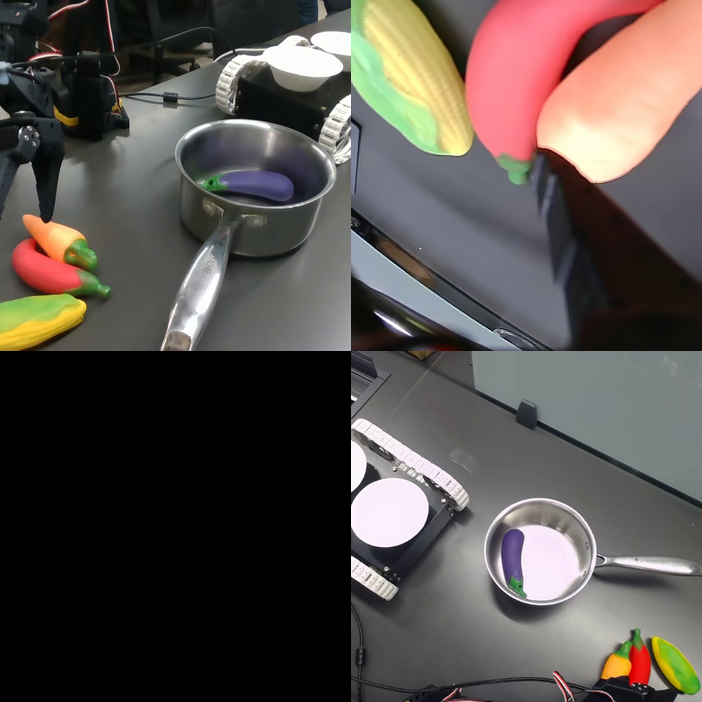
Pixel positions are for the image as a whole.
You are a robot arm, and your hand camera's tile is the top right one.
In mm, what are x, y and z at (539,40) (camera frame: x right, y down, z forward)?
(4, -50, 152)

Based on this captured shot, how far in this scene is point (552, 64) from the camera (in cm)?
16.2

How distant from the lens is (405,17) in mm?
190

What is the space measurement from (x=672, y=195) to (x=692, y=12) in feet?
0.403

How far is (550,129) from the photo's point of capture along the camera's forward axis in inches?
6.37

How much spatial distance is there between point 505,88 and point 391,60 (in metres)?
0.063

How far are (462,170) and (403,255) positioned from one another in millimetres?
273

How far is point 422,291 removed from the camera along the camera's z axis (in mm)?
522

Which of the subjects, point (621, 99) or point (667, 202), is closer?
point (621, 99)

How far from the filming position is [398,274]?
517 mm

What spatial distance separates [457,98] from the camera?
8.48 inches

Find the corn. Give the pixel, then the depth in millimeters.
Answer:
(396, 60), 191 millimeters

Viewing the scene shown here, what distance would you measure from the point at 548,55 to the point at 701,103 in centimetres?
6.9

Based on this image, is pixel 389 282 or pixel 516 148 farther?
pixel 389 282

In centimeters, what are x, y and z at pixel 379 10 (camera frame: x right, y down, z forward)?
(-7.2, -7.9, 18.2)

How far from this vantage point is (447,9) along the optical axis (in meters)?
0.199

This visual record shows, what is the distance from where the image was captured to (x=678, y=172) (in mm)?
205
